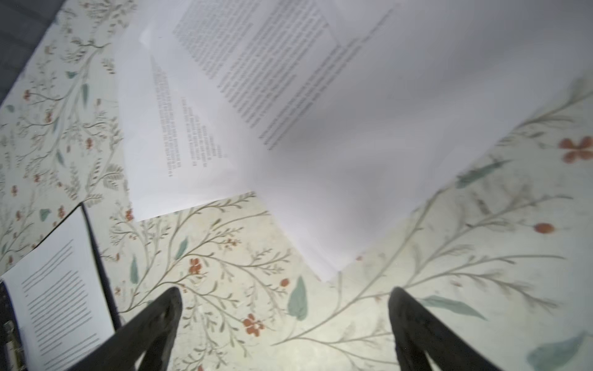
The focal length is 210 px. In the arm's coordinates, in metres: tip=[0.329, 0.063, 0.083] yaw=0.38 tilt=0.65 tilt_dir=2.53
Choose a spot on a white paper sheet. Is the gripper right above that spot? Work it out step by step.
White paper sheet: at (349, 128)
Where the gripper would land: (319, 256)
Gap right in the picture ≈ 0.024 m
Gap up in the picture ≈ 0.090 m
Picture right, in the arm's axes = (cos(yaw), sin(yaw)) = (cos(0.38), sin(0.38)) = (0.929, 0.371)
Picture up, in the arm's axes = (-sin(yaw), cos(yaw)) = (-0.371, 0.929)
Move = gap right · picture right + gap up · picture up = 0.024 · (0.929, 0.371) + 0.090 · (-0.371, 0.929) = (-0.011, 0.093) m
Goal = tip + move = (0.329, 0.063) + (-0.011, 0.093) = (0.318, 0.156) m
Length of the move = √((-0.011)² + 0.093²) = 0.094 m
Lined up (within 0.02 m)? 0.094 ≥ 0.02, so no
